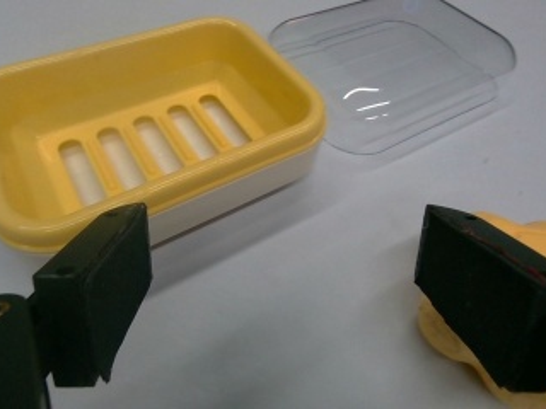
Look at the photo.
The depth of the spot at pixel column 195, row 176 is 125 millimeters.
The spot at pixel column 104, row 236 lies at roughly 74 millimeters from the camera.
The spot at pixel column 55, row 34 is more remote from the camera than the spot at pixel column 377, row 208 by 49 millimeters.
From where the picture was taken, the spot at pixel column 398, row 348 is about 136 millimeters away.
The spot at pixel column 195, row 176 and the spot at pixel column 377, row 208 are 88 millimeters apart.
